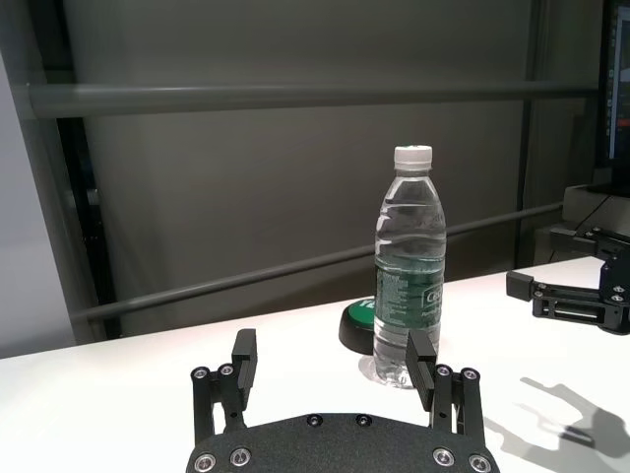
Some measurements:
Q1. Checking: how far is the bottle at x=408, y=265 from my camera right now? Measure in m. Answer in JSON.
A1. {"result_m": 0.332}

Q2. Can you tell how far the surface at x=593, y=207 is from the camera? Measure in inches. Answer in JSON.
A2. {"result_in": 41.7}

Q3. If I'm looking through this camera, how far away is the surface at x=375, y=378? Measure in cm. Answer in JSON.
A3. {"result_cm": 38.5}

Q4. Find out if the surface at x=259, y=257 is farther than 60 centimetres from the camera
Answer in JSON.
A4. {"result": true}

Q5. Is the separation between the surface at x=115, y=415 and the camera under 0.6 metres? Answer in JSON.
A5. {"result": true}

